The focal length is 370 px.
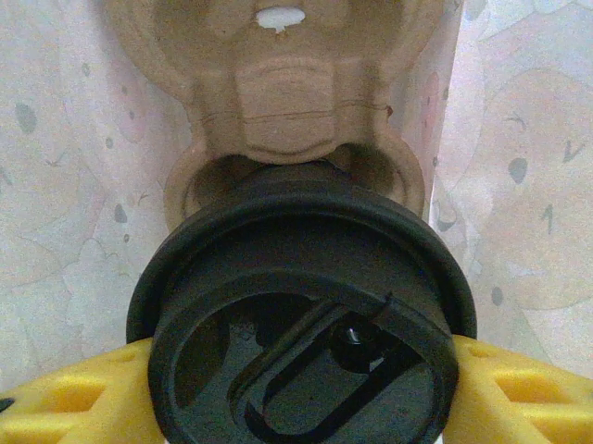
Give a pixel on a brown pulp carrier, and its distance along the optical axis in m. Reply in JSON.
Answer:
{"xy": [287, 101], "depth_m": 0.123}

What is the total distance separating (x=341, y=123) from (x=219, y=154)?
1.84 inches

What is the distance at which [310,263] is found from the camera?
0.226 ft

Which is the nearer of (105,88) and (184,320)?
(184,320)

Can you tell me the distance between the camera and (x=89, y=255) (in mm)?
111

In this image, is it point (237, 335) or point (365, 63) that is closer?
point (237, 335)

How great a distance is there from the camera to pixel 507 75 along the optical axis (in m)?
0.099

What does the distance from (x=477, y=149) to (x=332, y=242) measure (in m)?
0.069

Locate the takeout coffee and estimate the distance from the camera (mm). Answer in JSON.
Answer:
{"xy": [301, 314], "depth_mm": 74}

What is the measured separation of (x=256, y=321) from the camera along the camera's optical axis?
0.248ft

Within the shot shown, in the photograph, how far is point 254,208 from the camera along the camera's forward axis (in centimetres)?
7.7

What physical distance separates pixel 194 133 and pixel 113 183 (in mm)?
33

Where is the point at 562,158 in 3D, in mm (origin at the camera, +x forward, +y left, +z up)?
(86, -64, 15)

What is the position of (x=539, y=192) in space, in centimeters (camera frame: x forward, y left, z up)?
(9.4, -6.3, 0.7)

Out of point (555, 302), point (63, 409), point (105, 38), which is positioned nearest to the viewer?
point (63, 409)

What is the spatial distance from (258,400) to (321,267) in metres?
0.036

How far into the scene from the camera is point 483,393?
68 mm

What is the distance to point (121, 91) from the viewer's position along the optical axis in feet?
0.410

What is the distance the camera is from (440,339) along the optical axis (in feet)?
0.232
